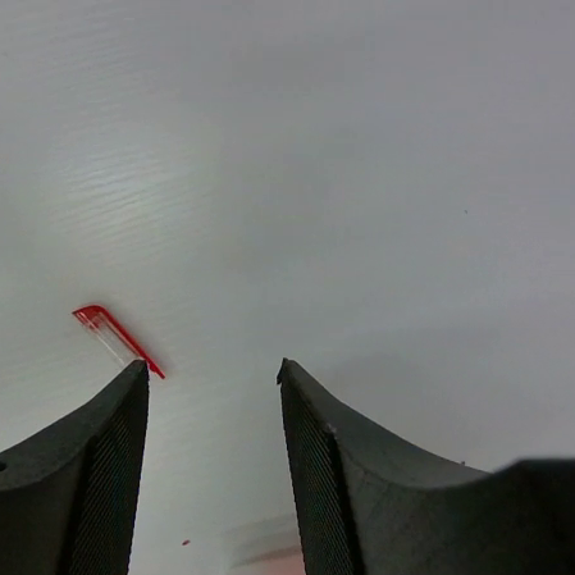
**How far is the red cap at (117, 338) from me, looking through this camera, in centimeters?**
23.6 centimetres.

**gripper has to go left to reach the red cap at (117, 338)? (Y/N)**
Y.

